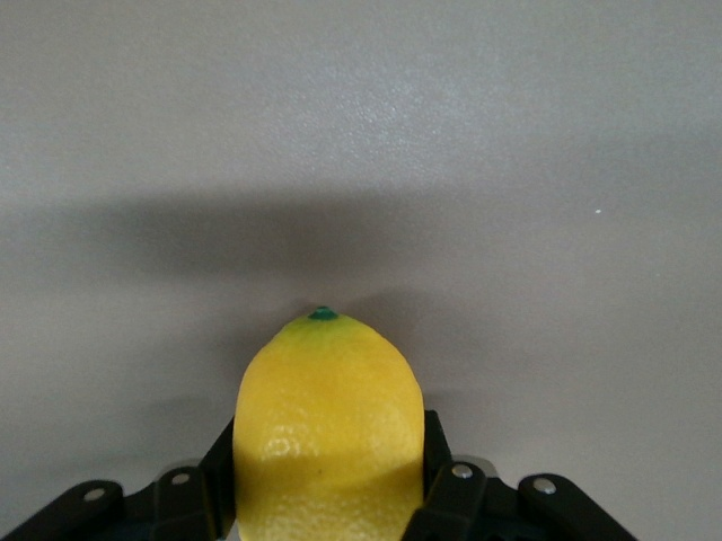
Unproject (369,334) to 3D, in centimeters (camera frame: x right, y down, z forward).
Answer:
(0.2, 1.9, 13.4)

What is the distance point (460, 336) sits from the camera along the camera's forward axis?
0.161m

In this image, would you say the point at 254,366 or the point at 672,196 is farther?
the point at 672,196

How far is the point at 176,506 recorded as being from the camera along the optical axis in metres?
0.098

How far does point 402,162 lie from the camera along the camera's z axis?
145 millimetres

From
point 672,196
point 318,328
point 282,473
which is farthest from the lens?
point 672,196

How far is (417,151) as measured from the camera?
145mm

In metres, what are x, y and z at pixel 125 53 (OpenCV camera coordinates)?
(-0.073, -0.067, 0.133)

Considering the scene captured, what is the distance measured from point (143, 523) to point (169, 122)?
0.114m

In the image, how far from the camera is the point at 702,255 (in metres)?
0.160

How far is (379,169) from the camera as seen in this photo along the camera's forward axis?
145mm

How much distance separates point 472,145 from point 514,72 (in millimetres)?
27

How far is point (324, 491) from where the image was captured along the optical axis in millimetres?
107

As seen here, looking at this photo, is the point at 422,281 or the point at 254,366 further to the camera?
the point at 422,281

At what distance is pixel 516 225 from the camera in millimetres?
153

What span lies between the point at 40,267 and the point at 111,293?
0.079ft

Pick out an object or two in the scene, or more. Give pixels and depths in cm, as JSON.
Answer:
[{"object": "yellow fruit", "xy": [328, 428], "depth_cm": 11.0}]
